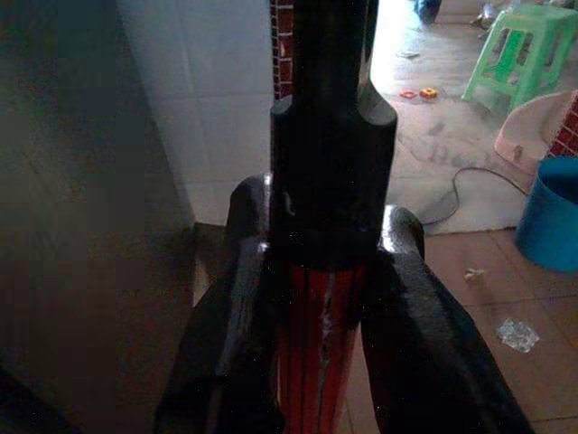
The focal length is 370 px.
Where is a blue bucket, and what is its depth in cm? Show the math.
Location: (546, 234)
Opposite edges: (546, 159), (546, 267)
Apparent size = 267 - 159 = 108 px
Actual size ~ 31.4 cm
Depth = focal length * actual size / apparent size = 370 * 31.4 / 108 = 107.6 cm
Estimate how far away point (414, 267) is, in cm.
7.2
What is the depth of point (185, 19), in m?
0.748
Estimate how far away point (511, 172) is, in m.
1.455
